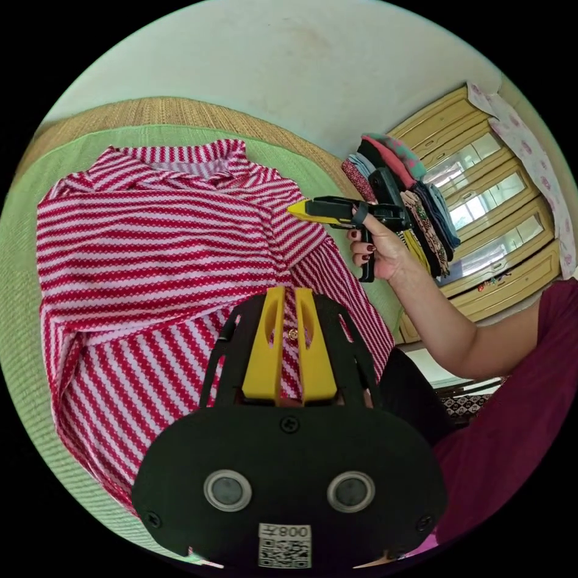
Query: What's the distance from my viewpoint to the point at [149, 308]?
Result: I'd say 16 cm.
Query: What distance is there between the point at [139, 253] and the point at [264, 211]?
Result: 24 cm
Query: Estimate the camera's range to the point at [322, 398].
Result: It's roughly 6 cm from the lens.
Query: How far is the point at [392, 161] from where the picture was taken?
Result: The depth is 87 cm.
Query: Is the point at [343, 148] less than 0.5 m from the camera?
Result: No
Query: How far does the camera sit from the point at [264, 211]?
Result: Approximately 33 cm.
